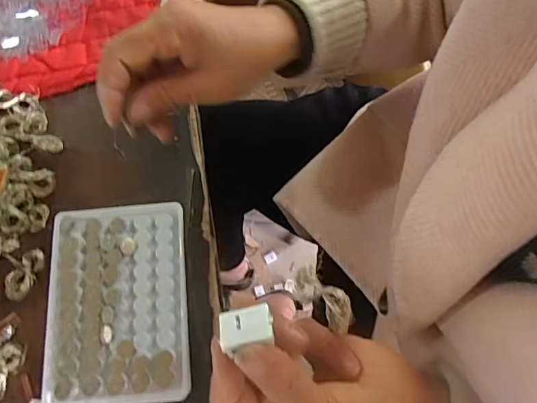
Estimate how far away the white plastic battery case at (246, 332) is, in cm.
22.8
